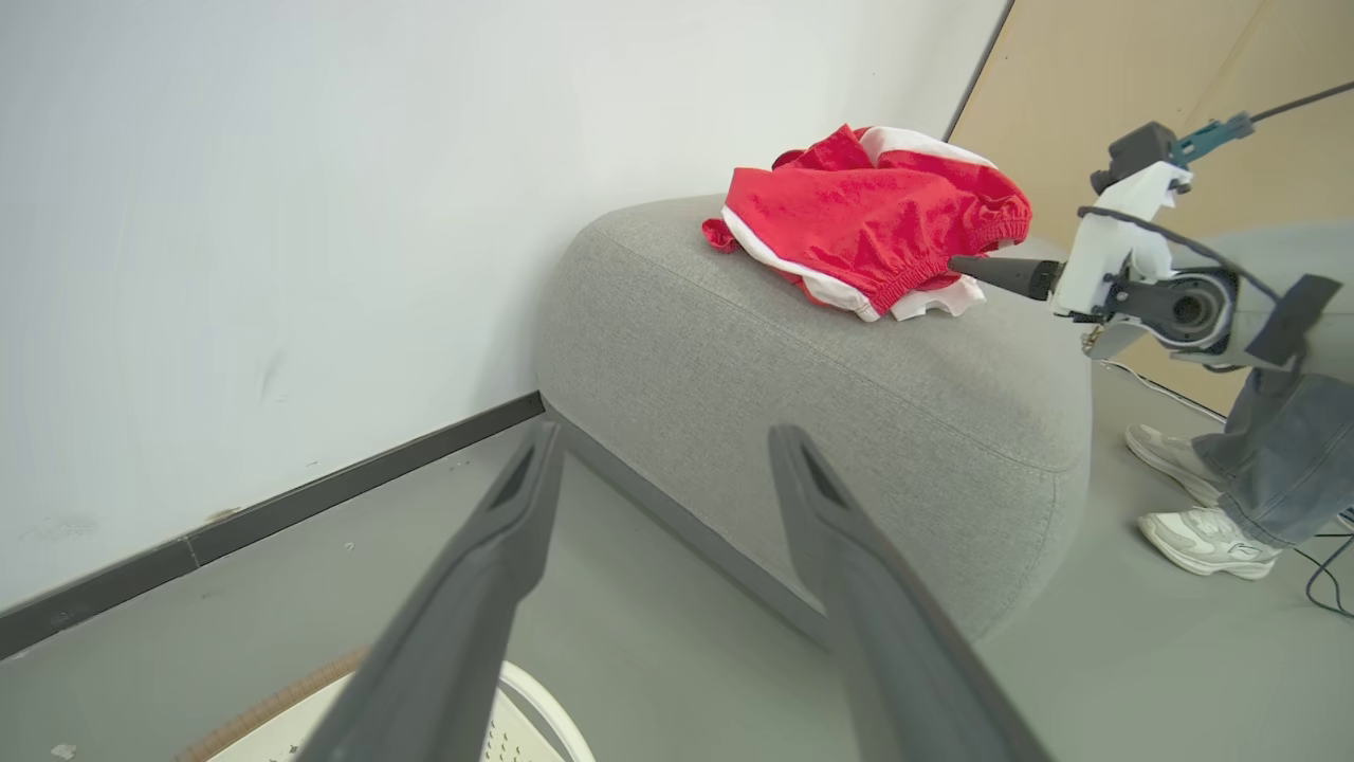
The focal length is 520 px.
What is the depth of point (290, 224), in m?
0.392
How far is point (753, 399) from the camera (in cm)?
45.2
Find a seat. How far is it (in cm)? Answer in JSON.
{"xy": [845, 381], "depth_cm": 41.5}
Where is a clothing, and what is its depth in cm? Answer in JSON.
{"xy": [866, 211], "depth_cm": 43.3}
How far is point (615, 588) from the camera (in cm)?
57.3
